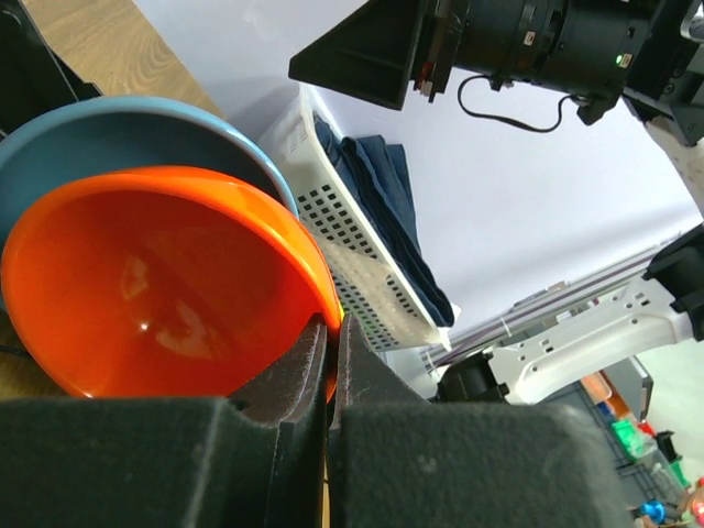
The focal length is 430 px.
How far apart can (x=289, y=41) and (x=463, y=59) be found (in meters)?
0.345

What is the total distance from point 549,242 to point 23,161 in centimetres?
78.4

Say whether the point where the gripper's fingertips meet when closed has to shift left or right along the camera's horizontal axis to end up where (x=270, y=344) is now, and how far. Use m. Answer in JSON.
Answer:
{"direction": "left", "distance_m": 0.029}

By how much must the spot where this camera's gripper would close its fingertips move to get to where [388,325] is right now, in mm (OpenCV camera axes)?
(48, 50, 384)

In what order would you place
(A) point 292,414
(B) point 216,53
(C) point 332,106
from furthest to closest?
(C) point 332,106 → (B) point 216,53 → (A) point 292,414

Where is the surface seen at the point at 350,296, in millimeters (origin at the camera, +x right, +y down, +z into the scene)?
(-5, 32, 506)

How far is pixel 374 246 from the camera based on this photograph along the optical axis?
438 millimetres

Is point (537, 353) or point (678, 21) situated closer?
point (678, 21)

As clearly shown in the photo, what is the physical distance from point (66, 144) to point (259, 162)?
67 millimetres

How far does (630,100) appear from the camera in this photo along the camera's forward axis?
31.8 cm

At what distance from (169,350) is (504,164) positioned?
0.615 meters

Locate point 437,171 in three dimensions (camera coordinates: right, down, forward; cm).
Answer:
(12.8, -15.3, 67.0)

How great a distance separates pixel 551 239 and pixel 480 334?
232 millimetres

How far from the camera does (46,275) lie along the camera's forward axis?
13.7 cm

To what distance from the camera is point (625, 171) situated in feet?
2.270

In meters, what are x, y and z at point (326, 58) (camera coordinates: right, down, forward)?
(-0.018, -0.131, 0.266)

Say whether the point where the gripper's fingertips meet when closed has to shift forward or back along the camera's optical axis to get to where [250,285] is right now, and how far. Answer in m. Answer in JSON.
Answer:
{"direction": "forward", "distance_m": 0.025}

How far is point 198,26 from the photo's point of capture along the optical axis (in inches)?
20.30

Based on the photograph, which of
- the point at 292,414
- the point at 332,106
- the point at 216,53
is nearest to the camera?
the point at 292,414

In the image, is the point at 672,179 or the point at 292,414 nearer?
the point at 292,414

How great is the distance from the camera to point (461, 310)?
34.13 inches

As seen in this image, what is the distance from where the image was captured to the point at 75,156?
0.503 ft

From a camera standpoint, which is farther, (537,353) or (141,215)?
(537,353)

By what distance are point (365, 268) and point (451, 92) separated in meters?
0.300

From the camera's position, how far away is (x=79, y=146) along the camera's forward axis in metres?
0.152

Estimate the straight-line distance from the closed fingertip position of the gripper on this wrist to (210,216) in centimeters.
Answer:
6.1

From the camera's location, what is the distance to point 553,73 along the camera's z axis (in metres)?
0.268
